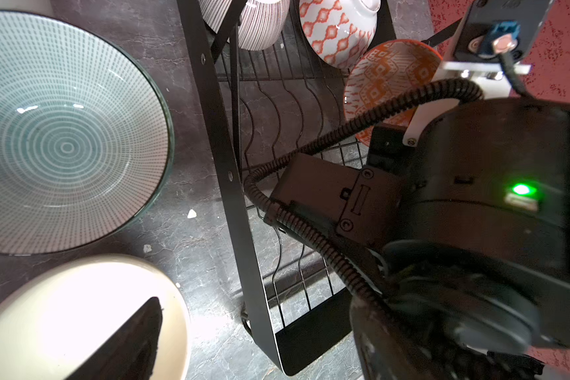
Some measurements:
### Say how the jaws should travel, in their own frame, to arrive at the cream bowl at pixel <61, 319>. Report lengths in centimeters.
In the end effector's own frame, reaching the cream bowl at pixel <61, 319> takes a move of 15.0 cm left, 8.0 cm down and 5.0 cm forward.

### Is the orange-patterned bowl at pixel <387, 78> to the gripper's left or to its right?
Easy: right.

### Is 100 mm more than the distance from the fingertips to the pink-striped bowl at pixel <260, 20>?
No.

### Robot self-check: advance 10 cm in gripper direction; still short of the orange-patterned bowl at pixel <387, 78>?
Yes.

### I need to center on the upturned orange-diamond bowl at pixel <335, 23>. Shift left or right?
Right, judging by the image.

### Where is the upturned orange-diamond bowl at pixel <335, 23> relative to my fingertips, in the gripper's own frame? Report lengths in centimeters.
The gripper should go 9.7 cm right, 12.4 cm up and 24.7 cm forward.

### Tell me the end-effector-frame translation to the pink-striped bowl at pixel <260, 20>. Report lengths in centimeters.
The hand-frame displacement from the fingertips to the pink-striped bowl at pixel <260, 20> is 0.8 cm right, 12.3 cm up and 22.2 cm forward.

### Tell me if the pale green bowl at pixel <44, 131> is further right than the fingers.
No.

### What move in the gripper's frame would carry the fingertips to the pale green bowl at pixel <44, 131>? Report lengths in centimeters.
In the gripper frame, the offset from the fingertips to the pale green bowl at pixel <44, 131> is 13.5 cm left, 4.9 cm up and 8.2 cm forward.

